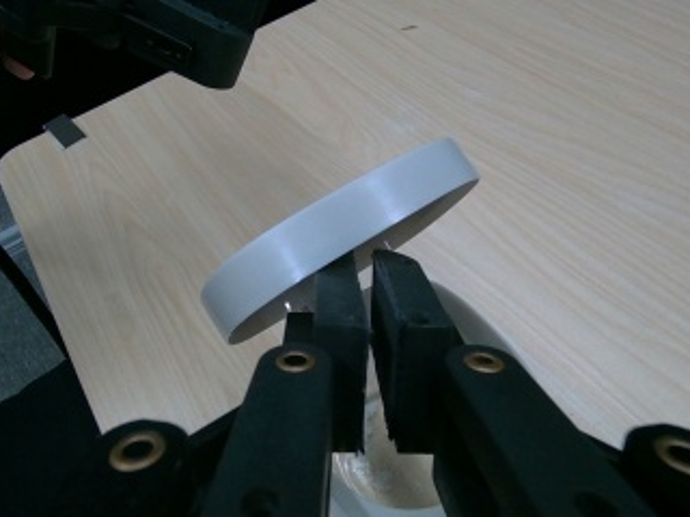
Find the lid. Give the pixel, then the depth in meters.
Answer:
(341, 240), 0.095 meters

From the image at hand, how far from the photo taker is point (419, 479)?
0.22 metres

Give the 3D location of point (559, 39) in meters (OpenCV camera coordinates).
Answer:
(0.186, -0.190, 0.414)

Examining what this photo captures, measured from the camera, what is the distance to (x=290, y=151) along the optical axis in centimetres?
35.9

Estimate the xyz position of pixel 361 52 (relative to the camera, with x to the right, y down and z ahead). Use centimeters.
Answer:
(1.4, -18.8, 42.7)

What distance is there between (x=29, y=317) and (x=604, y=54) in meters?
1.15

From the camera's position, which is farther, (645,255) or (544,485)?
(645,255)

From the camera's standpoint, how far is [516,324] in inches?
10.44

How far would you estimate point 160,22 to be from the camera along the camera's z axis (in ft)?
0.50

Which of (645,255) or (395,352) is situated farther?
(645,255)

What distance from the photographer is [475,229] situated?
304mm

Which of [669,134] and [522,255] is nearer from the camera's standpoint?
[522,255]

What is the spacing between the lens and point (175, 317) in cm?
28.4

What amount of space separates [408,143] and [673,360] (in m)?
0.21

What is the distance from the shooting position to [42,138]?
395mm

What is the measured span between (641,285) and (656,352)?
4.1 centimetres

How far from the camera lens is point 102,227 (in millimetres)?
331

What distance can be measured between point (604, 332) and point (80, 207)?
35.9 centimetres
